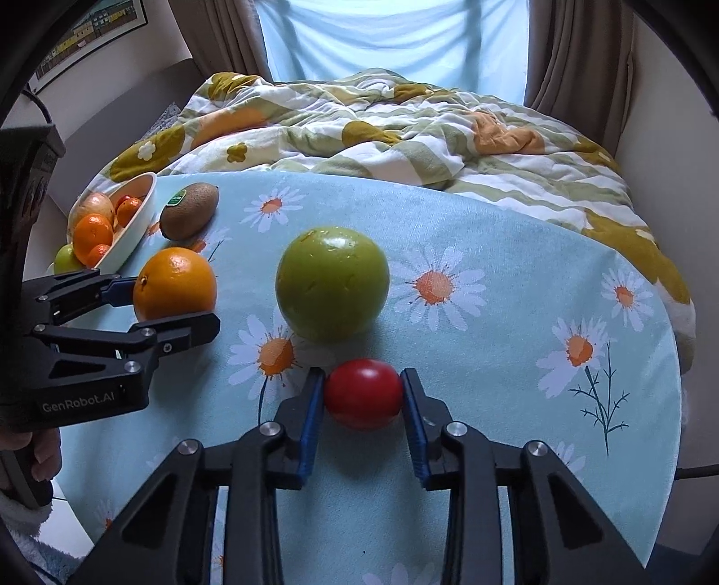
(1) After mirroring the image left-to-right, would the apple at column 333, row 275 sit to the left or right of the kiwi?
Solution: left
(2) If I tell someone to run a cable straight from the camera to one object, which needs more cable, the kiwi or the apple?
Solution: the kiwi
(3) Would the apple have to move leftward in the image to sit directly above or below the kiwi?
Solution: yes
